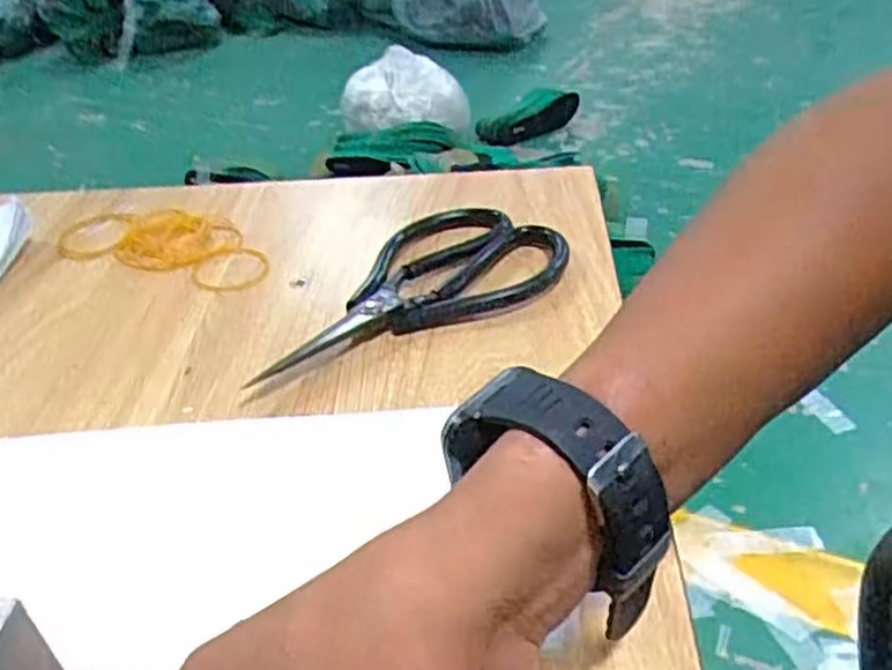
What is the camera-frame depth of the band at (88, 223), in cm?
51.3
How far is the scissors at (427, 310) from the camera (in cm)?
43.4
